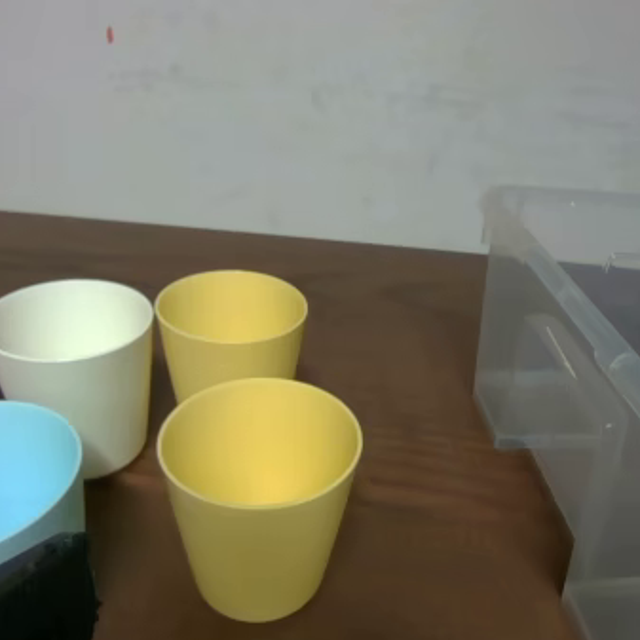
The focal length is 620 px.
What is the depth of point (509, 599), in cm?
28.5
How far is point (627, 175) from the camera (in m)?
0.574
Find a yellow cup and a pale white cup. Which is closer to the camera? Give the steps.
Yellow cup: pixel (261, 439), depth ≈ 27.2 cm
Pale white cup: pixel (65, 329), depth ≈ 32.5 cm
Comparison: 27.2 < 32.5
Answer: yellow cup
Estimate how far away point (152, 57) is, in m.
0.516
